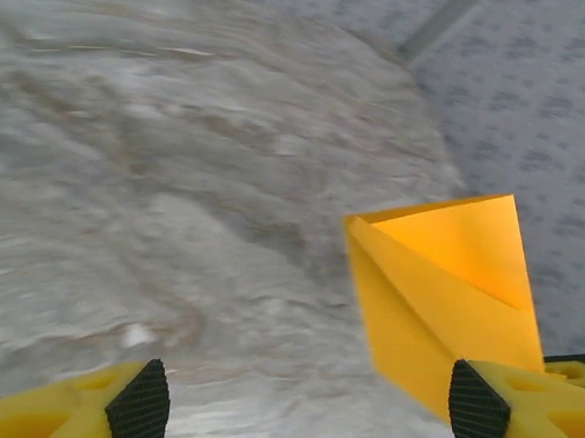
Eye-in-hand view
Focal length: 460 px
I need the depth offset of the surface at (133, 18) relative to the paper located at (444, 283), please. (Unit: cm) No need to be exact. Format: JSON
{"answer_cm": 28}
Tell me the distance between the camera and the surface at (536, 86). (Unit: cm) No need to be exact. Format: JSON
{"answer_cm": 72}
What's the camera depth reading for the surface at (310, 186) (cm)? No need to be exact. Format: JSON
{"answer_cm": 55}
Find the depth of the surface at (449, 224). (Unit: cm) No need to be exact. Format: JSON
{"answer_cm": 22}
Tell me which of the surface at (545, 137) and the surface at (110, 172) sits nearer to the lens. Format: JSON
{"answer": "surface at (110, 172)"}
